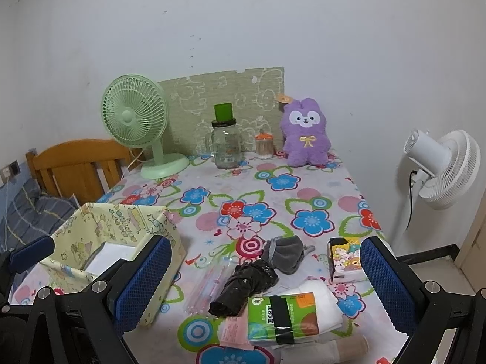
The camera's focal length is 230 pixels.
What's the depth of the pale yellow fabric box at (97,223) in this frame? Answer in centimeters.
33.9 cm
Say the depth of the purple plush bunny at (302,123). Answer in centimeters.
63.8 cm
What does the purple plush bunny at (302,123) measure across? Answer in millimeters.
123 mm
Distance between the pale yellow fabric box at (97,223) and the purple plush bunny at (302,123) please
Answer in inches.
22.5 in
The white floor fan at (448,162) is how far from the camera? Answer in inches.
21.7 in
